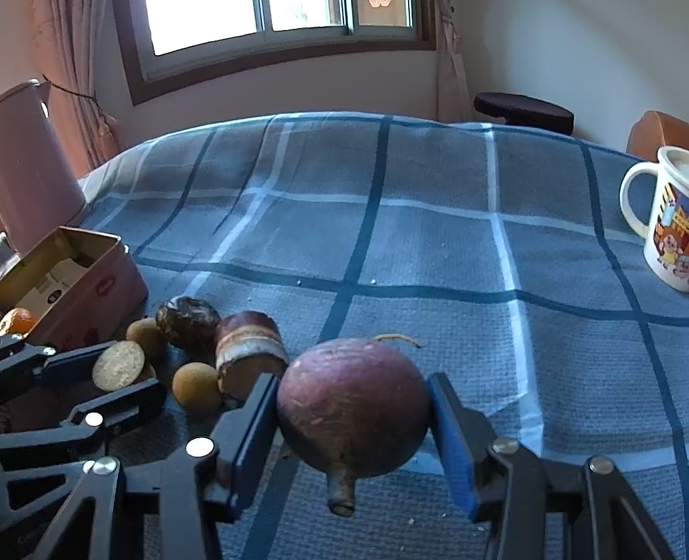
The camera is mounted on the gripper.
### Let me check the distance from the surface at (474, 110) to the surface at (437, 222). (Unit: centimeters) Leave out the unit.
233.0

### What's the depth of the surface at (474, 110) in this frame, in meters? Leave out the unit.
2.090

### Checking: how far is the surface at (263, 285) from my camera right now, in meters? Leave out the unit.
0.224

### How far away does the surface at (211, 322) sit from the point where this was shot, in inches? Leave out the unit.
7.0

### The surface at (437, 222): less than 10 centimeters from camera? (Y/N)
N

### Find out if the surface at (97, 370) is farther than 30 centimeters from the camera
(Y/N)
N

